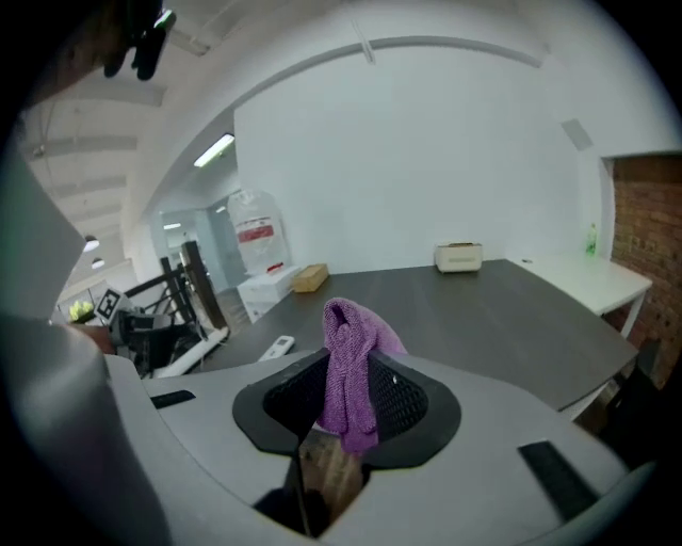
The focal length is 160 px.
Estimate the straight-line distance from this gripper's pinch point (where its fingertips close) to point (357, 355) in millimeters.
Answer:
16

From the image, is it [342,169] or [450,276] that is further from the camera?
[342,169]

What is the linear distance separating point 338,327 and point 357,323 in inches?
0.57

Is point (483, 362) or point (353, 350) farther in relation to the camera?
point (483, 362)

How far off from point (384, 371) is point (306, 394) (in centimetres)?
4.5

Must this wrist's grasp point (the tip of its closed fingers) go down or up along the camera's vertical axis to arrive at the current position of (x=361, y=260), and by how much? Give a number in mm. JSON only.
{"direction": "up", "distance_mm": 106}

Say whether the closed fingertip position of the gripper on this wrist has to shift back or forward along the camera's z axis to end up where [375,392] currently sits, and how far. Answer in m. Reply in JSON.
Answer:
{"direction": "back", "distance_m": 0.020}

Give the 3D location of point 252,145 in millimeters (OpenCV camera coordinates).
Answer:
(-650, -851, 841)

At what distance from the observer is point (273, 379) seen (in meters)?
0.061

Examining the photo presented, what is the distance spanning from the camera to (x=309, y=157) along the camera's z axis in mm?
795

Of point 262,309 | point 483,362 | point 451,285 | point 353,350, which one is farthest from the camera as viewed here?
point 262,309

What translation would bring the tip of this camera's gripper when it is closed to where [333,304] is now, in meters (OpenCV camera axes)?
(-0.003, -0.028, 0.006)

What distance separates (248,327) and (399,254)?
0.791 m

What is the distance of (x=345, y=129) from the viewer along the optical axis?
0.702m

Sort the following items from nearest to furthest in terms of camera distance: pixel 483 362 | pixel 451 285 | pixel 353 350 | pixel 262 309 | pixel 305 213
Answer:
pixel 353 350
pixel 483 362
pixel 451 285
pixel 262 309
pixel 305 213

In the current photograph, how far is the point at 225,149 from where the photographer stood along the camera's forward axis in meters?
2.231

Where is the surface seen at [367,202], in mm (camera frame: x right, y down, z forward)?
(105, -357, 805)

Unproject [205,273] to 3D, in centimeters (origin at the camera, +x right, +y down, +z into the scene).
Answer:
(-175.0, 4.5, 160.4)

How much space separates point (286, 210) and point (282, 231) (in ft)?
0.451

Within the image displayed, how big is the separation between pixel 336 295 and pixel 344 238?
35.8 centimetres

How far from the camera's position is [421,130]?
24.29 inches

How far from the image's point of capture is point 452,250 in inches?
24.66

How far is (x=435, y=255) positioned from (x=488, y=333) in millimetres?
535

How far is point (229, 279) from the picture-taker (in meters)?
3.573

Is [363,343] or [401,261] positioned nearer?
[363,343]

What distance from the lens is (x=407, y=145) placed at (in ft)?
2.173

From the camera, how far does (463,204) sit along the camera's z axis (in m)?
0.682
